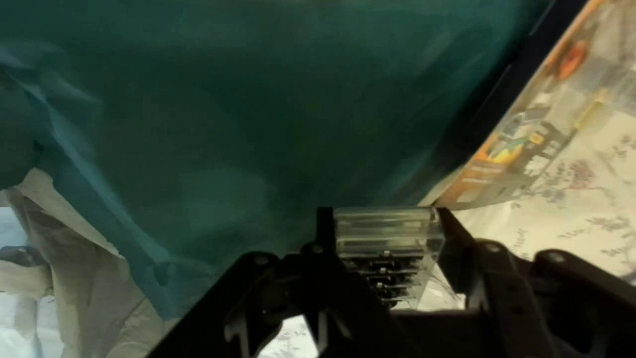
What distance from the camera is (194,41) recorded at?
123 mm

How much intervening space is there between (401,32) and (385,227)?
0.08m

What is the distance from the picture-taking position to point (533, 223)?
0.50m

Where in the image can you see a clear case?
[387,256]

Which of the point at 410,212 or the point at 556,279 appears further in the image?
the point at 410,212

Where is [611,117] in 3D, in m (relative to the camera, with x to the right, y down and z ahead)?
(0.321, -0.071, 0.402)

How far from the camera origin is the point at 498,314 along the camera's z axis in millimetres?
84

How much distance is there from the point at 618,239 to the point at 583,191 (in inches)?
4.65

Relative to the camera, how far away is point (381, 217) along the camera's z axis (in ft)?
0.49

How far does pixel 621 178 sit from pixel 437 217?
0.44 metres

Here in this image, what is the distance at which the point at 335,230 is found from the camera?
0.456 ft

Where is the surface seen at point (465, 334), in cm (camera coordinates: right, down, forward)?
(3.5, 3.6, 8.7)

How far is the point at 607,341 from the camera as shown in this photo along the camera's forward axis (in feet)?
0.33

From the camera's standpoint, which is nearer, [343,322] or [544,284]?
[343,322]

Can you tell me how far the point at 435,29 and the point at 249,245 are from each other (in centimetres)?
13.2

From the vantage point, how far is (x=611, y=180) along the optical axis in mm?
450

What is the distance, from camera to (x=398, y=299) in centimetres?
16.0
